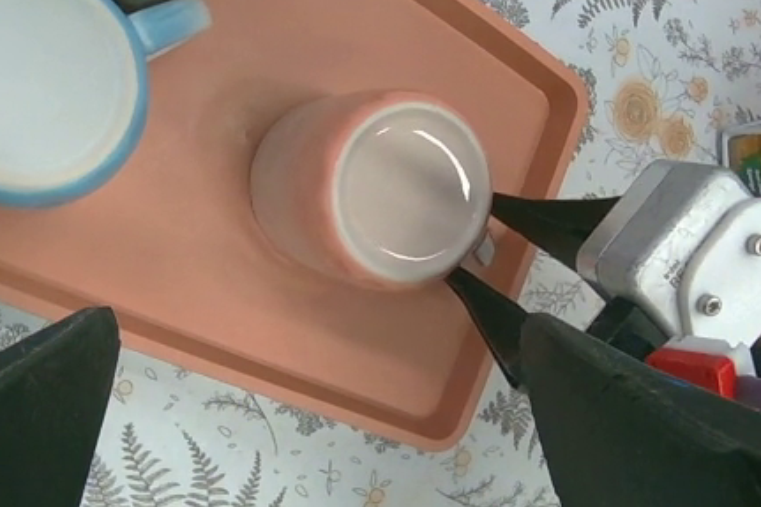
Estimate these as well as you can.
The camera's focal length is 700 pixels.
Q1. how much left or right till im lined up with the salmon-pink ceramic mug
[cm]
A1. Right 1.9 centimetres.

